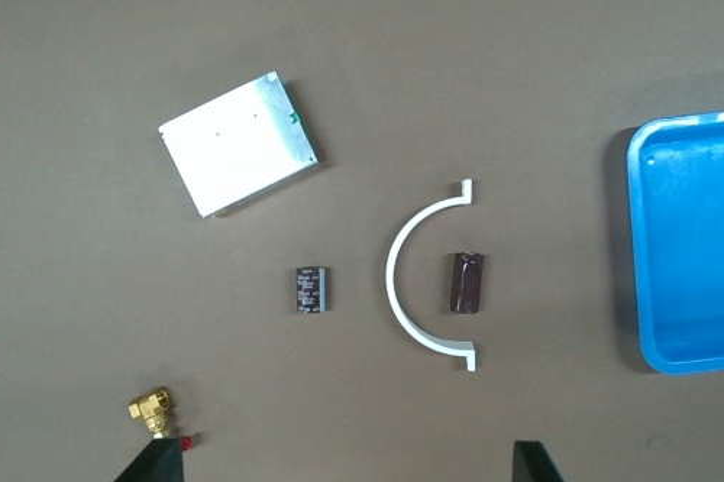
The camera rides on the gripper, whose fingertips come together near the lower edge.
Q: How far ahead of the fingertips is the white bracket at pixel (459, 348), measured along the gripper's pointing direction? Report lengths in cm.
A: 42.1 centimetres
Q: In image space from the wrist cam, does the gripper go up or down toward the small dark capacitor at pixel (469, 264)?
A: up
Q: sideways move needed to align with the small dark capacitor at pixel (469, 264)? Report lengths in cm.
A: 9.9 centimetres right
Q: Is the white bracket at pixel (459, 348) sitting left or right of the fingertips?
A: right
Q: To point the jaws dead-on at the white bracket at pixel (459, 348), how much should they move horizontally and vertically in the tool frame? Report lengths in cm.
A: 9.0 centimetres right and 6.8 centimetres down
